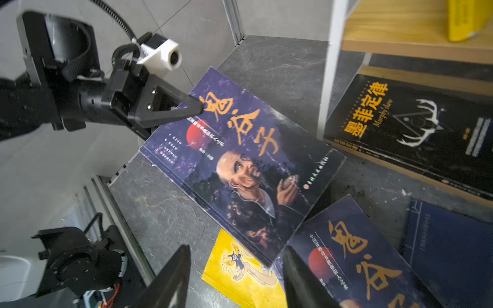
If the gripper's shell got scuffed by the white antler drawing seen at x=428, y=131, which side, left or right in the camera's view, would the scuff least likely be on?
Left
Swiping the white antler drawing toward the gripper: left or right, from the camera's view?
Left
